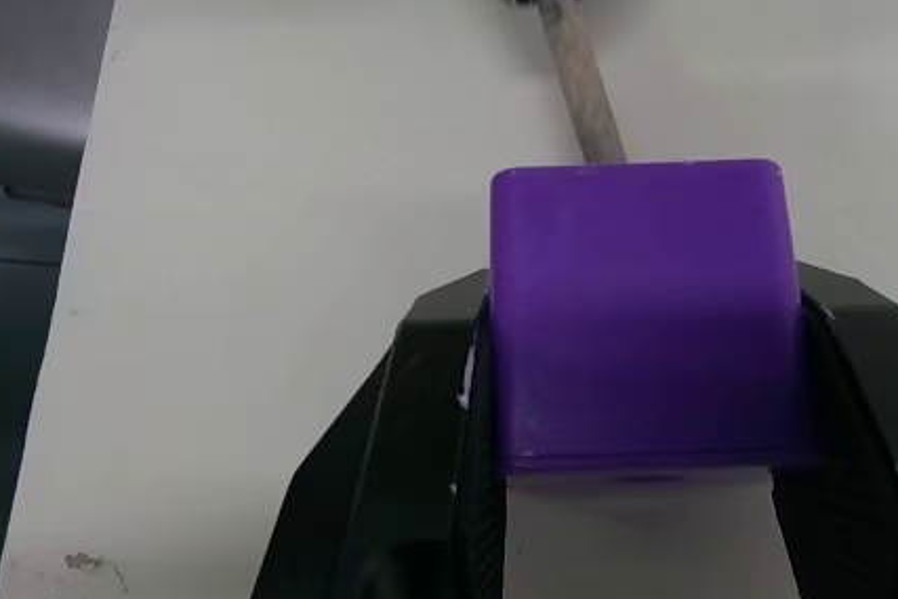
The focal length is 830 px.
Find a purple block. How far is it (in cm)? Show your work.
Position in the image: (644, 307)
Endpoints: (493, 322), (798, 310)
Size in pixels = √((798 − 493)² + (322 − 310)²) = 305 px
True size ≈ 2.8 cm
Distance from the camera = focal length × true size / size in pixels = 830 × 2.8 / 305 = 7.6 cm
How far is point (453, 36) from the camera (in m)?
0.12
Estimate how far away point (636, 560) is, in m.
0.08
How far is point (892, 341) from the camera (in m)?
0.07
